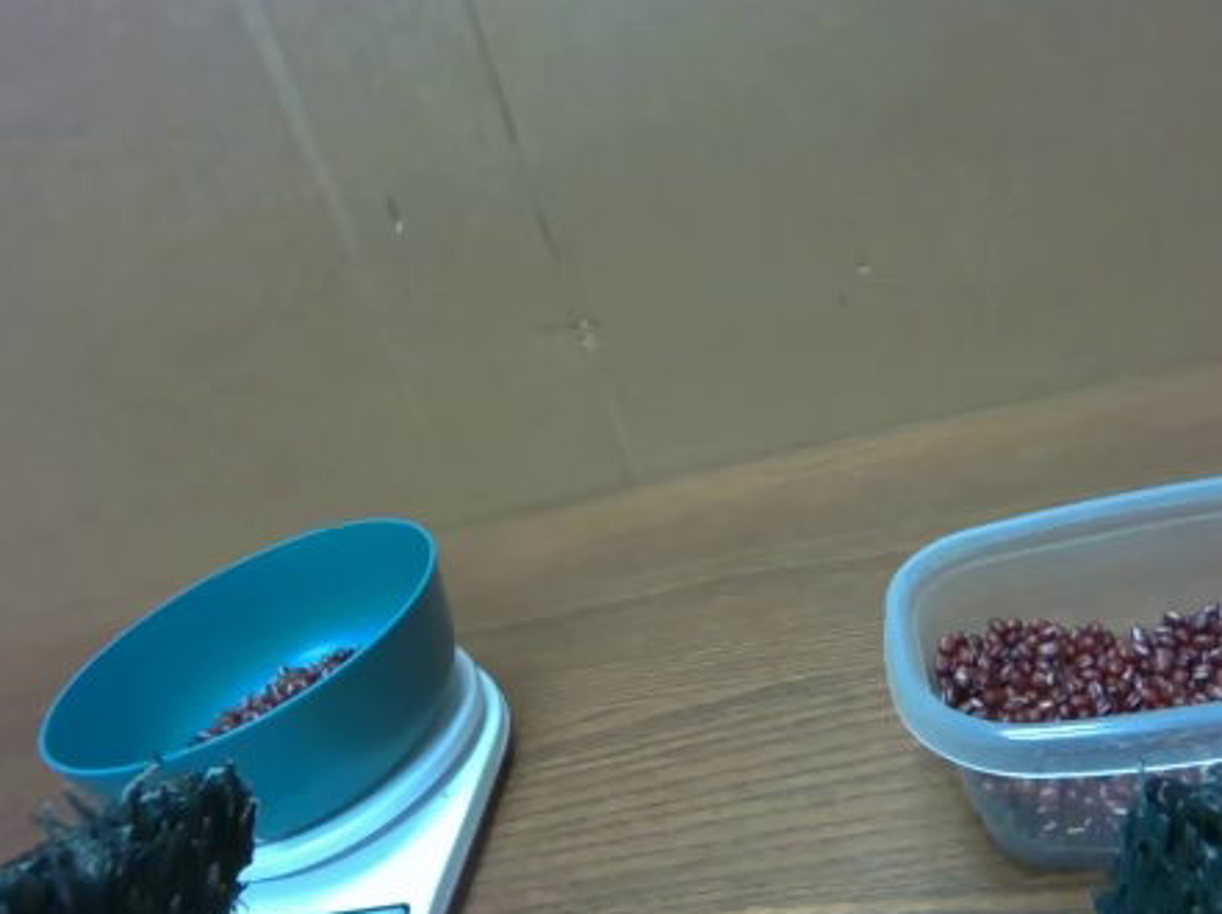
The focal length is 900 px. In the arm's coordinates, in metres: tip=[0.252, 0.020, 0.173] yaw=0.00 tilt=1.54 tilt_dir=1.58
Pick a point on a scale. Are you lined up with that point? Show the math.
Scale: pixel (350, 895)
Where the gripper would land if lowered straight down: below the picture
Offset right in the picture ≈ -0.184 m
Offset up in the picture ≈ 0.164 m
Picture right, in the arm's axes = (cos(yaw), sin(yaw)) = (cos(0.00), sin(0.00)) = (1.000, 0.000)
Picture up, in the arm's axes = (-sin(yaw), cos(yaw)) = (0.000, 1.000)
Move = offset right · picture right + offset up · picture up = -0.184 · (1.000, 0.000) + 0.164 · (0.000, 1.000) = (-0.184, 0.164) m
New position = tip + move = (0.252, 0.020) + (-0.184, 0.164) = (0.068, 0.184) m
Length of the move = √((-0.184)² + 0.164²) = 0.246 m
Lined up (within 0.02 m)? 0.246 ≥ 0.02, so no
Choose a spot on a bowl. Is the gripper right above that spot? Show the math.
Bowl: pixel (339, 591)
Where the gripper would land if lowered straight down: below the picture
Offset right in the picture ≈ -0.223 m
Offset up in the picture ≈ 0.316 m
Picture right, in the arm's axes = (cos(yaw), sin(yaw)) = (cos(0.00), sin(0.00)) = (1.000, 0.000)
Picture up, in the arm's axes = (-sin(yaw), cos(yaw)) = (0.000, 1.000)
Move = offset right · picture right + offset up · picture up = -0.223 · (1.000, 0.000) + 0.316 · (0.000, 1.000) = (-0.223, 0.316) m
New position = tip + move = (0.252, 0.020) + (-0.223, 0.316) = (0.029, 0.336) m
Length of the move = √((-0.223)² + 0.316²) = 0.387 m
Lined up (within 0.02 m)? 0.387 ≥ 0.02, so no
